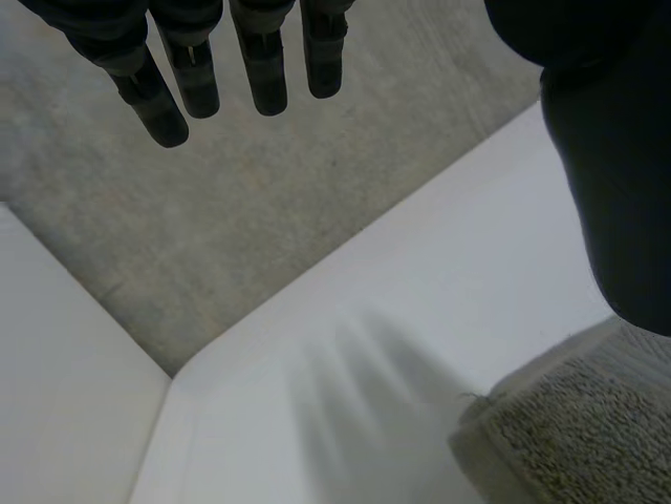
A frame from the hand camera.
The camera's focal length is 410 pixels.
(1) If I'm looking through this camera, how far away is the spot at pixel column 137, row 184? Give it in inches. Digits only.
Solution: 20.2
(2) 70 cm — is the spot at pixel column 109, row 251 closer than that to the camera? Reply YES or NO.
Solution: YES
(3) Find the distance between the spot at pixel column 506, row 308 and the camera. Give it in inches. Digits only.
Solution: 10.6
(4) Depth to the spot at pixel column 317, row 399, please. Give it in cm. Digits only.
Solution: 31.0
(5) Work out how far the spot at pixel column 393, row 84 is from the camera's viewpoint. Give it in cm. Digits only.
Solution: 55.6
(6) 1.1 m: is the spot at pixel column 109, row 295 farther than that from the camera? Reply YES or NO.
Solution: NO
